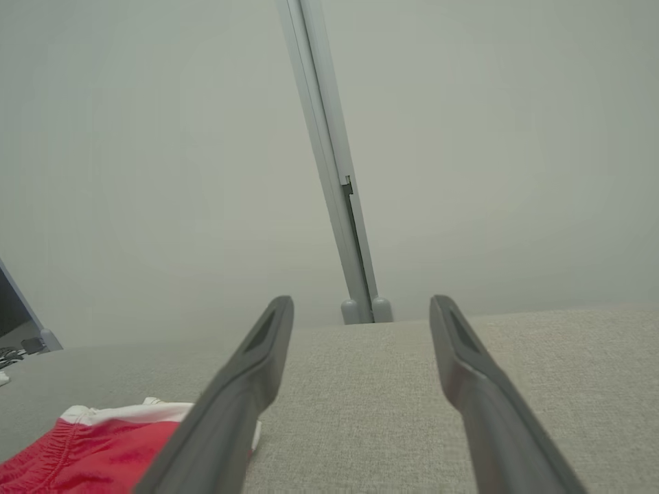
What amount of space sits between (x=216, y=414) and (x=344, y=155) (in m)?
0.612

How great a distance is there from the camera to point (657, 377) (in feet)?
0.732

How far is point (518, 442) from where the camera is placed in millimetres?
55

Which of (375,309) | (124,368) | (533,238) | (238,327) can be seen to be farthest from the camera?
(238,327)

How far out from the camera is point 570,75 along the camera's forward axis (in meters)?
0.497

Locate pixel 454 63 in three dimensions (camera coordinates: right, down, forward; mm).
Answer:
(195, -288, 539)

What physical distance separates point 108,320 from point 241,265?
488mm

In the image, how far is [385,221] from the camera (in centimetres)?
66.1

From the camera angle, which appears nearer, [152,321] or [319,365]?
[319,365]

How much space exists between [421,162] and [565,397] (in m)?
0.457

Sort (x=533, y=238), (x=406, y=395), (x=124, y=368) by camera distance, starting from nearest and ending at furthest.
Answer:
(x=406, y=395)
(x=124, y=368)
(x=533, y=238)

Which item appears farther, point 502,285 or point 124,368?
point 502,285

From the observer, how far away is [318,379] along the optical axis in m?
0.314

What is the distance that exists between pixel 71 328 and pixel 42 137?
552mm

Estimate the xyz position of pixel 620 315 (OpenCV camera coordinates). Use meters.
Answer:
(0.295, 0.068, 0.313)

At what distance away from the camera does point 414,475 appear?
197 mm

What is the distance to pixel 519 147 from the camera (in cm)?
55.0

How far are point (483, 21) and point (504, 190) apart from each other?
0.259m

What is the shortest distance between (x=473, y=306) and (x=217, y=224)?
0.573 metres

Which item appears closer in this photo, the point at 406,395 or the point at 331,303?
the point at 406,395

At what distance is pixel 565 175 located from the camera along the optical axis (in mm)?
543

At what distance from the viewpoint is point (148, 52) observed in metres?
0.671

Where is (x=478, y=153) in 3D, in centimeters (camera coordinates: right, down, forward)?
(25.2, -15.9, 57.1)
